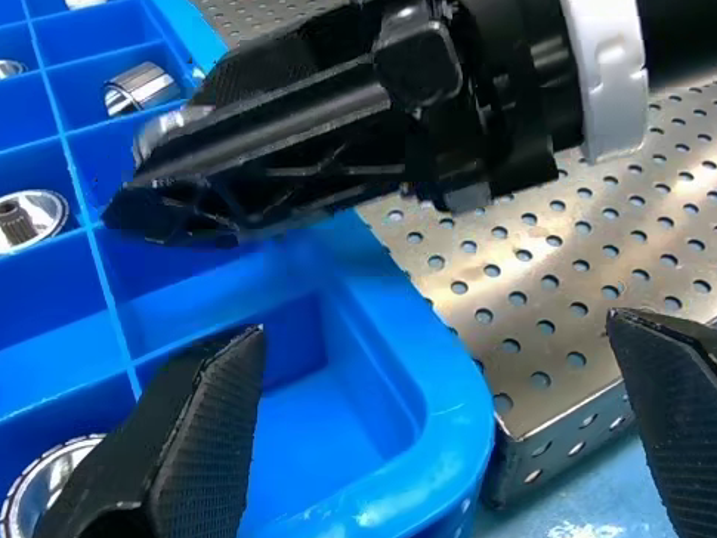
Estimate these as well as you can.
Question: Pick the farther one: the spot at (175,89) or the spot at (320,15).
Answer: The spot at (175,89), I'd say.

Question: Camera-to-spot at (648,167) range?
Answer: The camera is 0.293m from the spot at (648,167).

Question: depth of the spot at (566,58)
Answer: 0.105m or so.

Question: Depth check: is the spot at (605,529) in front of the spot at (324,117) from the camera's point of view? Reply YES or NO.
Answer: NO

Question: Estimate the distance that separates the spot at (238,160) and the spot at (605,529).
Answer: They're about 0.164m apart.

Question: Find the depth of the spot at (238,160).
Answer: I'd say 0.115m.

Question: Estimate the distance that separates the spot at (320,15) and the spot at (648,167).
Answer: It comes to 0.227m.

